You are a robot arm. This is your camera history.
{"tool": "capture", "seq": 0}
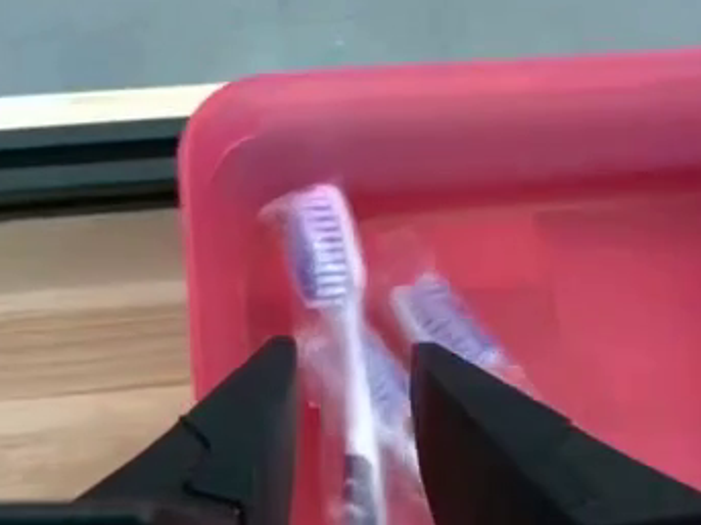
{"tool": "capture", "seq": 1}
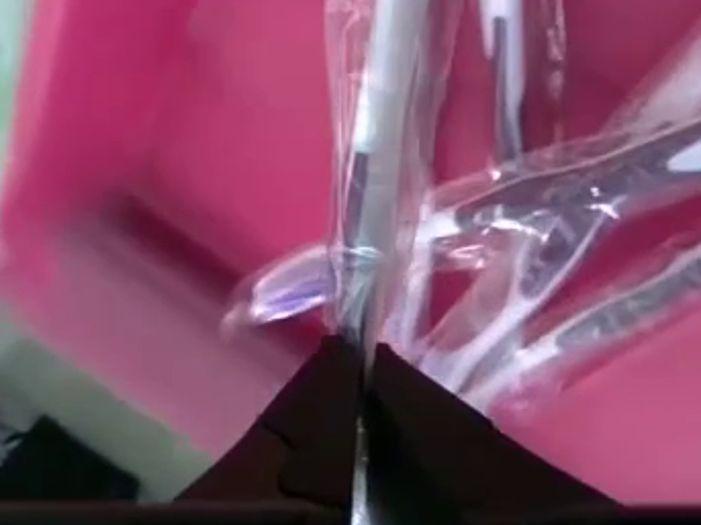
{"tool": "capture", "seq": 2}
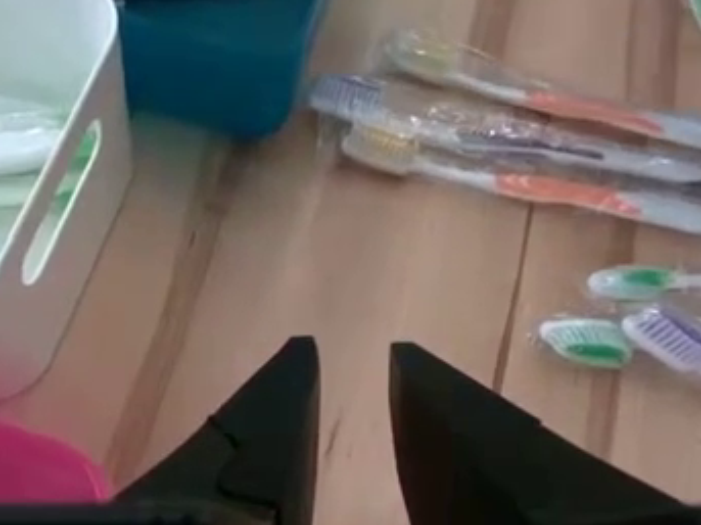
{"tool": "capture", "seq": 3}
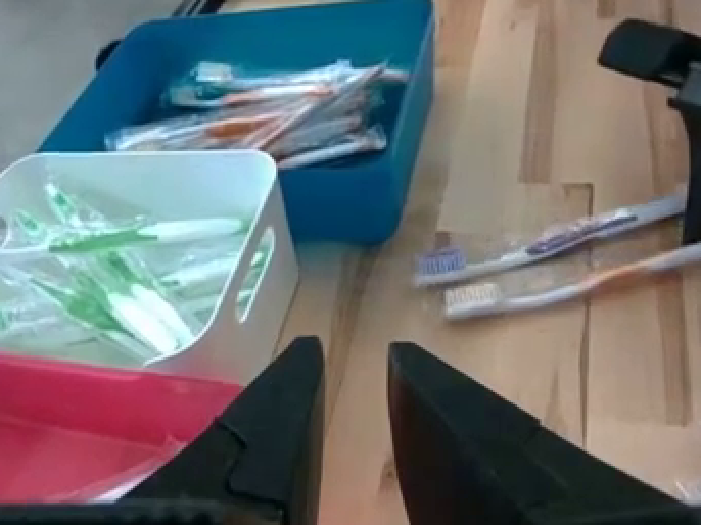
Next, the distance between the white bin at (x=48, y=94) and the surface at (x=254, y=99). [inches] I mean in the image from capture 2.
My estimate is 3.1 in.

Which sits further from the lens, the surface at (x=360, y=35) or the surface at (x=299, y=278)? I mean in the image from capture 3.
The surface at (x=360, y=35), by depth.

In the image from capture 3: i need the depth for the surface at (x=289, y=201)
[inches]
About 15.5 in from the camera.

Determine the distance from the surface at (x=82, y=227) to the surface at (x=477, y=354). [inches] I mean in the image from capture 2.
Best guess: 6.0 in.

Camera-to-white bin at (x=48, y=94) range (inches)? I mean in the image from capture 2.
The camera is 9.6 in from the white bin at (x=48, y=94).

